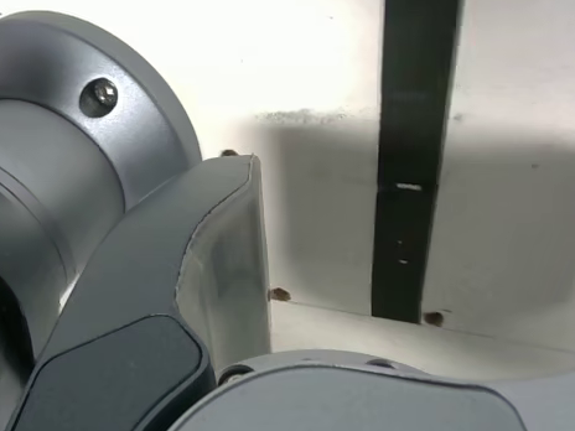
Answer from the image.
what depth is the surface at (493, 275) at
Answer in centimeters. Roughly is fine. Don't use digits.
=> eighteen centimetres
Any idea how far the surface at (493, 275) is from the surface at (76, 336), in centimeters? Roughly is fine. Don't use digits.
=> fifteen centimetres
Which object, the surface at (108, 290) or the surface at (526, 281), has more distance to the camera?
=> the surface at (526, 281)
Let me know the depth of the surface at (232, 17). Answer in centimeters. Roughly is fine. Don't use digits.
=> fourteen centimetres
